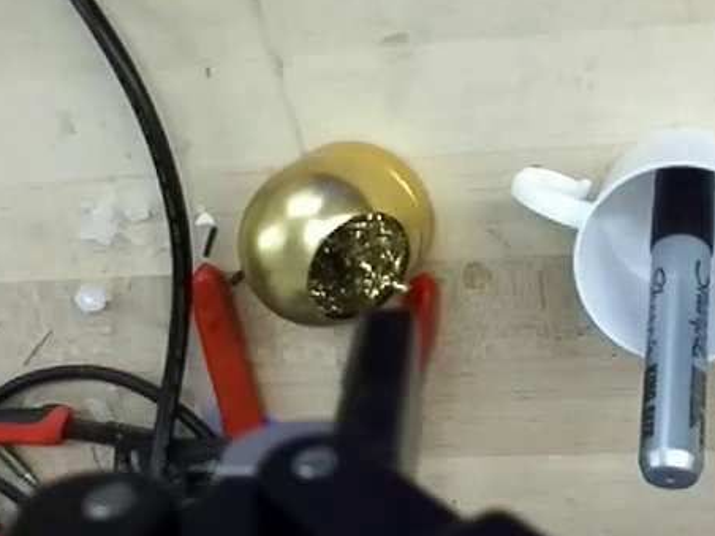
Find the distance between the marker located at (676, 343) and the camera. Use meters.
0.373 m

In terms of distance to the camera, which is greater: the surface at (462, 26) or the surface at (158, 274)?
the surface at (158, 274)

How far back from the lens is the surface at (407, 519)? Use meters.
0.106 m

In this picture, how far from the camera is the surface at (394, 415)? Use meters.
0.129 m

I need to know: is the surface at (121, 22) over 0.8 m from the camera?
no

What's the range from the camera to the surface at (174, 285)? Use meters.
0.514 m

